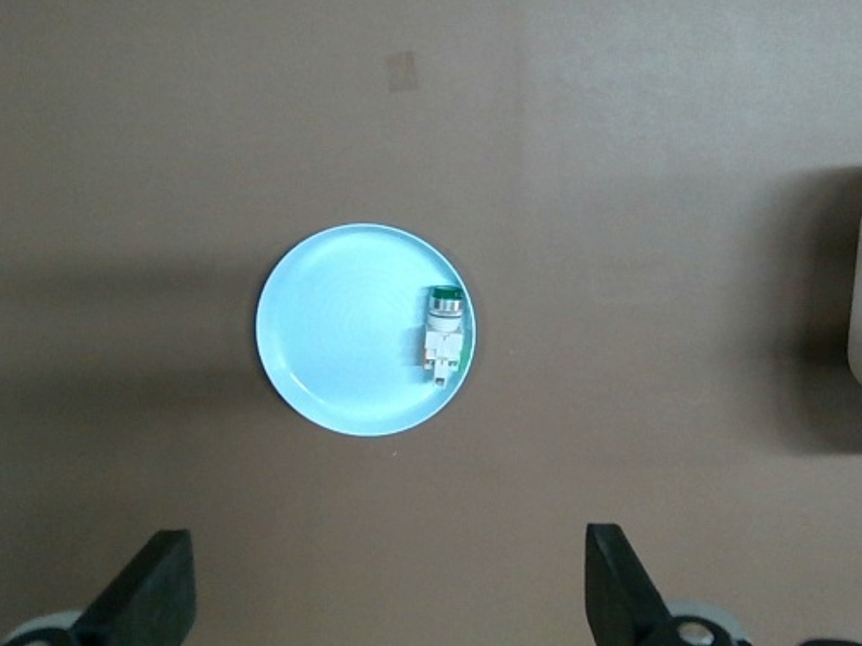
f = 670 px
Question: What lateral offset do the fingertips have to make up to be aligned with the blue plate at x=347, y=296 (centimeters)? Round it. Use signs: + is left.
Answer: 6

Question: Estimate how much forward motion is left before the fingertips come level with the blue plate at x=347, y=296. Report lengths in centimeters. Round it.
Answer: 41

